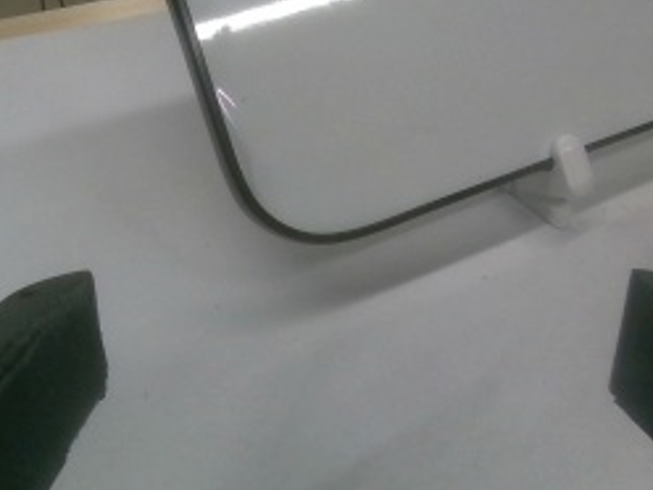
**Question:** How far off is point column 325, row 383 from whoever took this picture?
**Answer:** roughly 17.7 cm

**Question:** What's the z-distance of point column 227, row 443 from the camera?
**Answer:** roughly 16.2 cm

**Question:** please estimate depth for point column 556, row 32
**Answer:** roughly 21.4 cm

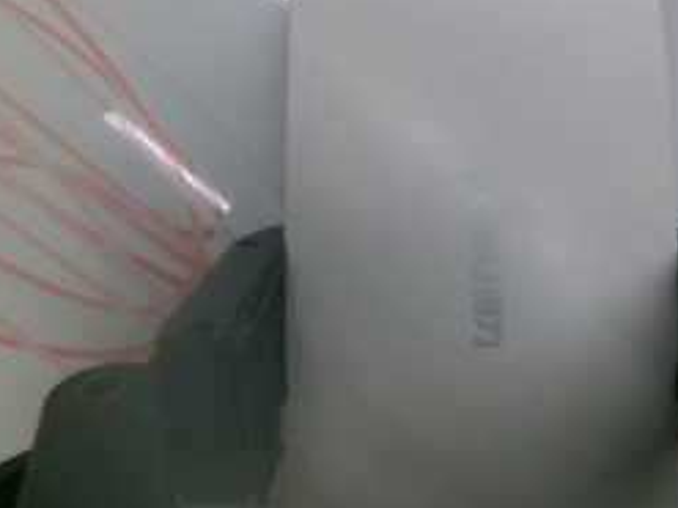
**Question:** How far off is point column 201, row 330 from whoever took this picture?
**Answer:** roughly 7.2 cm

**Question:** What's the z-distance of point column 525, row 20 from the camera?
**Answer:** roughly 8.3 cm

**Question:** please estimate depth for point column 662, row 251
**Answer:** roughly 8.0 cm

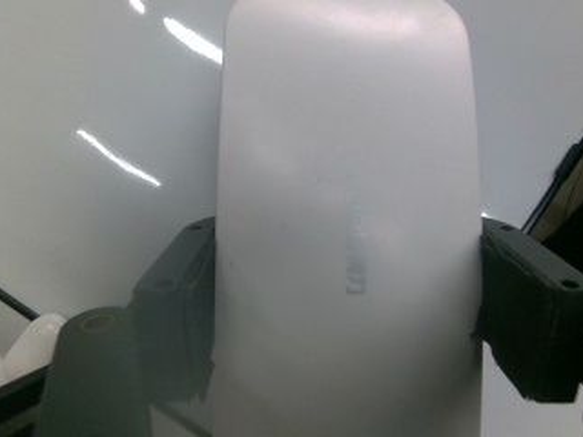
**Question:** How far off is point column 257, row 19 from whoever took this picture?
**Answer:** roughly 8.8 cm

**Question:** What's the z-distance of point column 248, row 224 from the camera?
**Answer:** roughly 8.1 cm

**Question:** please estimate depth for point column 44, row 250
**Answer:** roughly 12.9 cm

